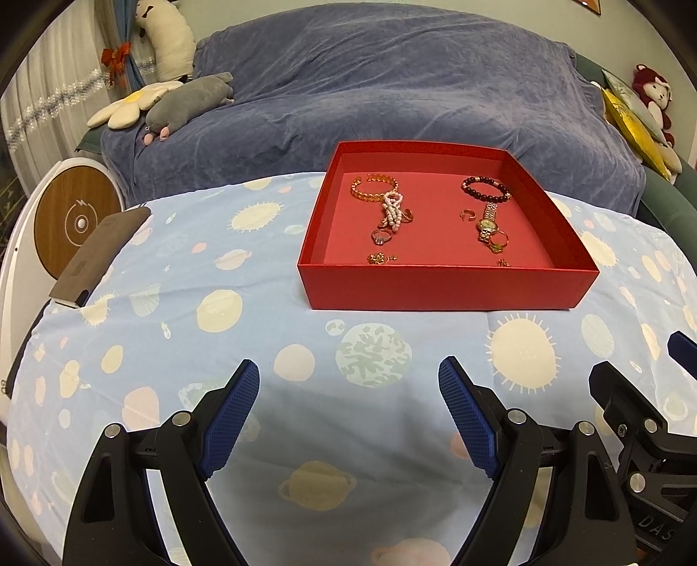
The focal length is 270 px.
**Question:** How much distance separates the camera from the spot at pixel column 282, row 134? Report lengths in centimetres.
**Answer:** about 67.8 centimetres

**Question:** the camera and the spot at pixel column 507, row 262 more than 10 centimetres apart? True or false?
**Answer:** true

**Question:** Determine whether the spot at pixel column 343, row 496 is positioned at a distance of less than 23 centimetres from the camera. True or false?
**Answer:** true

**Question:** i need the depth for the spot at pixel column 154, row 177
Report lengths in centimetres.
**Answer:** about 75.1 centimetres

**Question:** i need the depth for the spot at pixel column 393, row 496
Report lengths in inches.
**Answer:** about 4.8 inches

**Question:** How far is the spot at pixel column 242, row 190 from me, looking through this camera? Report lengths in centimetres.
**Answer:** about 34.4 centimetres

